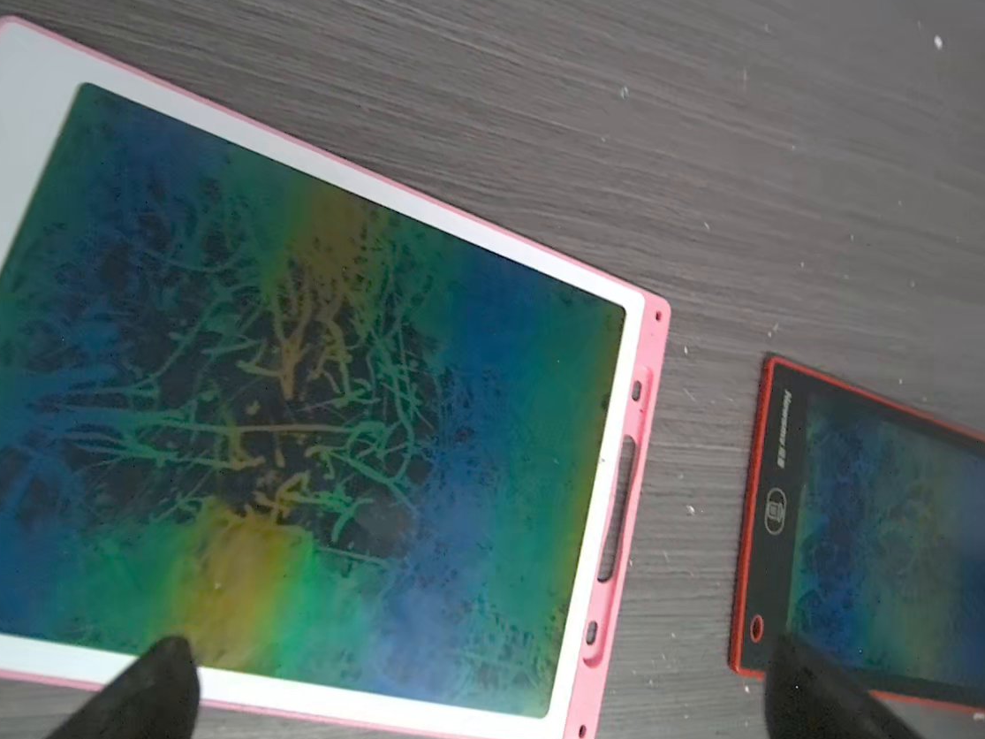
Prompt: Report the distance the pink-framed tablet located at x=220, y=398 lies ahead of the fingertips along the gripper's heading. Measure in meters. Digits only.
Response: 0.120

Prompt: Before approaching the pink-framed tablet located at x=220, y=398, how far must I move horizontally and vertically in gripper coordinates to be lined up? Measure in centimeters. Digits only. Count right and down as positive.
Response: [-8.7, 2.5]

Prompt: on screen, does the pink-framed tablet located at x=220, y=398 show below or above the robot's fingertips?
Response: above

